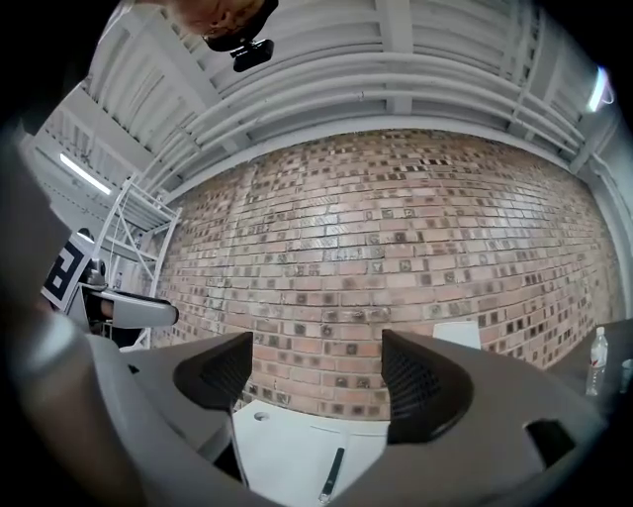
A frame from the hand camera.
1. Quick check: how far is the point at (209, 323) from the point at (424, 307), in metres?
Around 1.022m, point to point.
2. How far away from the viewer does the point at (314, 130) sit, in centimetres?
Its depth is about 104.4cm.
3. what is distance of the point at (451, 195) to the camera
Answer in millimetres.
Its depth is about 568mm.
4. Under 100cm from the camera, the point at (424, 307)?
Yep
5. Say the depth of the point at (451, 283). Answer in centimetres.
Depth: 45.8cm.
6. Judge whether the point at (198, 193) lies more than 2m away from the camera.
Nope
